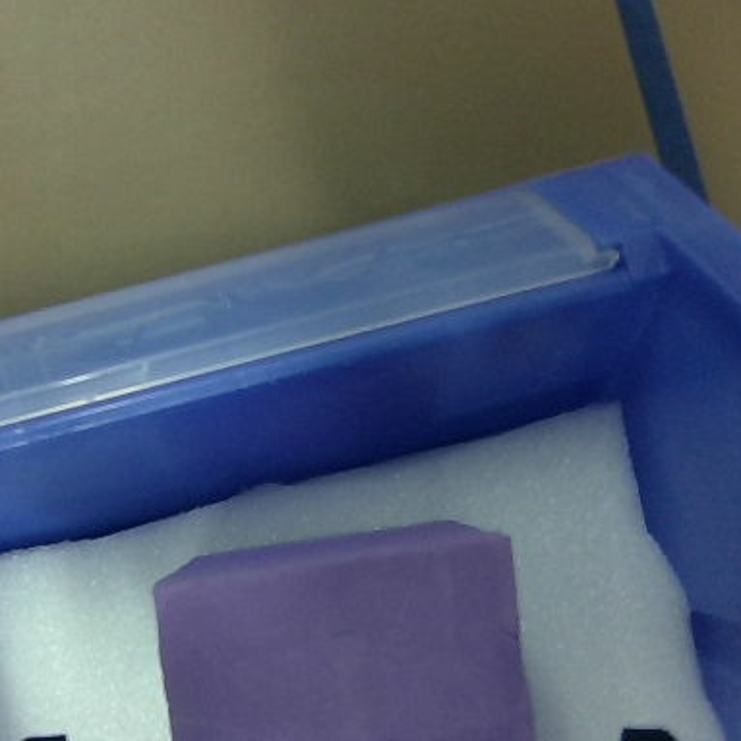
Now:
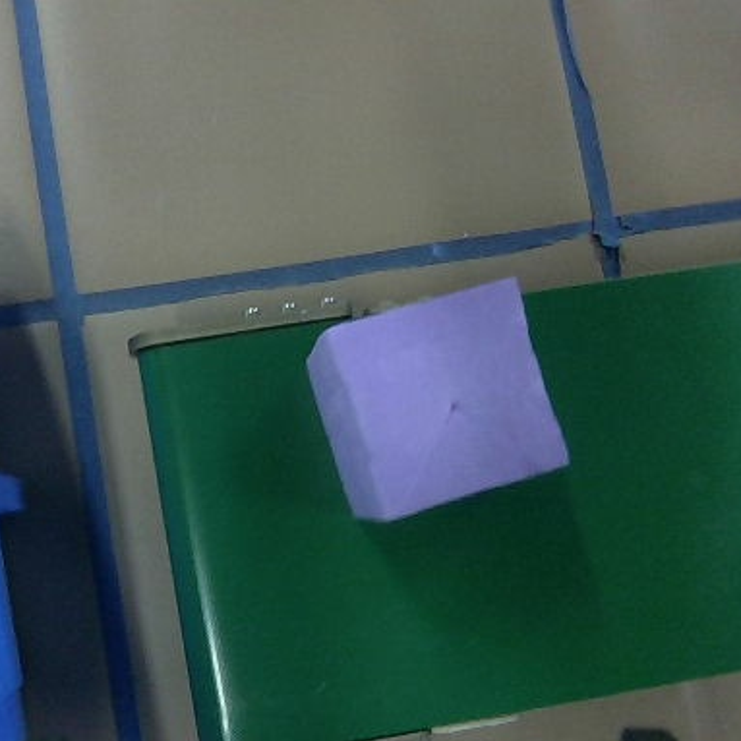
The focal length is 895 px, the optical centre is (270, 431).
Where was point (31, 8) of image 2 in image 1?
out of view
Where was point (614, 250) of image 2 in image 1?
out of view
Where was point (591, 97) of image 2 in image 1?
out of view
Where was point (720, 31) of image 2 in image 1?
out of view
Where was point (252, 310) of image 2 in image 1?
out of view
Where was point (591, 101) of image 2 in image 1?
out of view
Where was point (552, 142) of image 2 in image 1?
out of view
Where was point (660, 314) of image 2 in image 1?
out of view
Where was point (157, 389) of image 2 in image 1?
out of view
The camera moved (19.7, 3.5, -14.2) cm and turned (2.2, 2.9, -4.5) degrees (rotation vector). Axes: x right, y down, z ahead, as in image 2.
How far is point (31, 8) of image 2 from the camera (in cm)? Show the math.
Same point in image 1: out of view, so can't triangulate
Depth by eye ≈ 40.8 cm
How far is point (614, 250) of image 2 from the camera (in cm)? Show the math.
Same point in image 1: out of view, so can't triangulate
Depth by eye ≈ 40.1 cm
